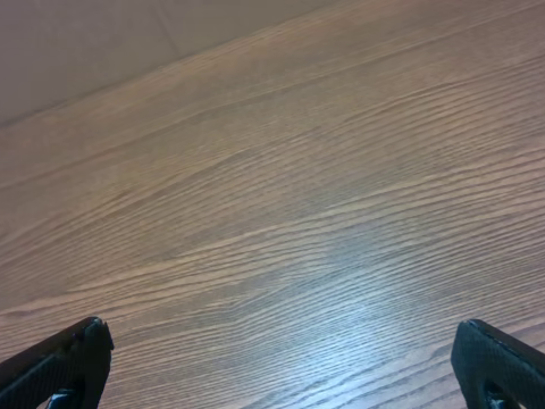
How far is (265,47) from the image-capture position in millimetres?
589

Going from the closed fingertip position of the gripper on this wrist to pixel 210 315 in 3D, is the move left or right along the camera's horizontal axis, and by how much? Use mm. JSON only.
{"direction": "left", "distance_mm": 64}

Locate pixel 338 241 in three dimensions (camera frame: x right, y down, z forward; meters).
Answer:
(0.068, 0.038, 0.378)

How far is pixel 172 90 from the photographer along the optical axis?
1.943 ft

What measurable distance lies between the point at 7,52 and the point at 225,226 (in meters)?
0.465

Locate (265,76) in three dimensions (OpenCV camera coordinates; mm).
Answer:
(-11, -191, 549)

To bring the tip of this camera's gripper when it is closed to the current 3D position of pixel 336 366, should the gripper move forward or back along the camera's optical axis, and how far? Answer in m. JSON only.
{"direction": "forward", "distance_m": 0.223}

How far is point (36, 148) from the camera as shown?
1.983 feet

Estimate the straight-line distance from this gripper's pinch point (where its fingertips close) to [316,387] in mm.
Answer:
253

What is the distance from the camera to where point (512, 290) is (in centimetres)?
31.2

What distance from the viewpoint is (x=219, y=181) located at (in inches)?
18.26

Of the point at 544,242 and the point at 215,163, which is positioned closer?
the point at 544,242

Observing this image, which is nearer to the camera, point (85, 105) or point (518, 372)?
point (518, 372)

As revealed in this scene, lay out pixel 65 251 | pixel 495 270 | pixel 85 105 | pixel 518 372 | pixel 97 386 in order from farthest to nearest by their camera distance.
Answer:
pixel 85 105
pixel 65 251
pixel 495 270
pixel 97 386
pixel 518 372

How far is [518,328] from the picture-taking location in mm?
295

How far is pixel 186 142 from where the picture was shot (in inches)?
20.38

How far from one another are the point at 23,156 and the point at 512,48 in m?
0.733

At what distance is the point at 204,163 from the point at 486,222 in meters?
0.334

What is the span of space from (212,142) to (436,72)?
0.306 meters

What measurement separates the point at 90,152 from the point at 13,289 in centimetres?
21.5

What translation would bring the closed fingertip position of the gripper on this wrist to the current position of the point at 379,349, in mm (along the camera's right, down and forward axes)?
(91, 91, 220)

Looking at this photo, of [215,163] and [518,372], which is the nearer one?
[518,372]

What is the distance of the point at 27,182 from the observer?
1.848 ft

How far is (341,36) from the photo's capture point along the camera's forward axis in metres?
0.553

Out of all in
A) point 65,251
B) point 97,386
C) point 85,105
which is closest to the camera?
point 97,386

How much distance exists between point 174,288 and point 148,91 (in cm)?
35.8

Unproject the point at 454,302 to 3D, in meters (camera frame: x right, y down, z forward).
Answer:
(0.160, 0.086, 0.319)
